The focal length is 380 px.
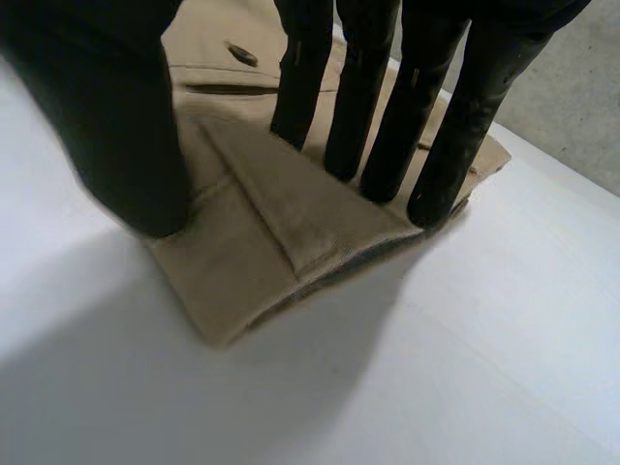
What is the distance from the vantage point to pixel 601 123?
0.54 metres

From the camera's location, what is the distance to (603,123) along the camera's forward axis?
0.54m

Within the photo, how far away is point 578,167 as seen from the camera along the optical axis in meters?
0.57

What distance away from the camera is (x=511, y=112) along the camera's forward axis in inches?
23.15

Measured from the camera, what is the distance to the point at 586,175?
0.57 meters

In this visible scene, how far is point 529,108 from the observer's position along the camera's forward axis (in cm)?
57.4

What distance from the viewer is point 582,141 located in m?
0.56

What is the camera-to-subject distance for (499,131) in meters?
0.57
